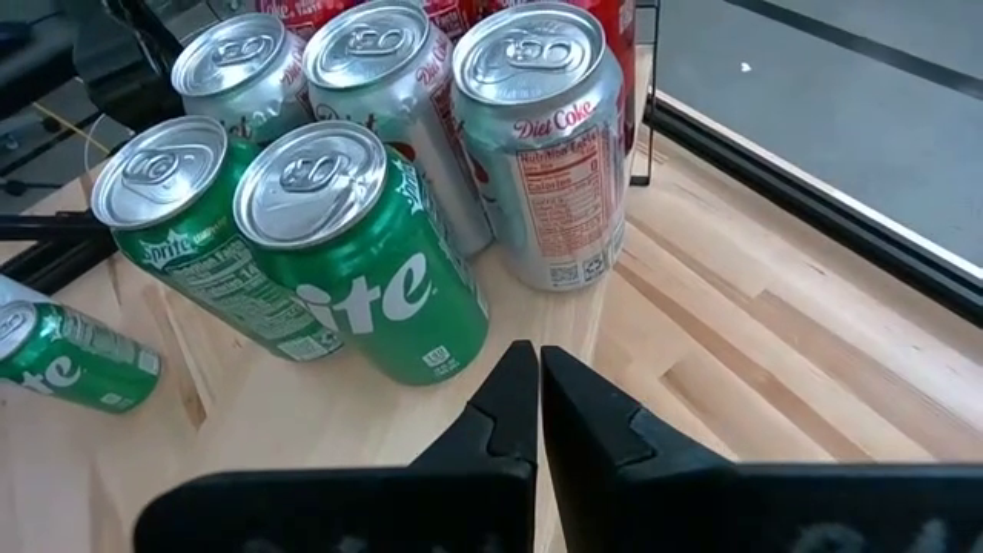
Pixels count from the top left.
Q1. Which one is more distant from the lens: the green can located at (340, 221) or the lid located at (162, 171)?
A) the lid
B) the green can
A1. A

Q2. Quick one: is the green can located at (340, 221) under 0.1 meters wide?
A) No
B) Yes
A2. B

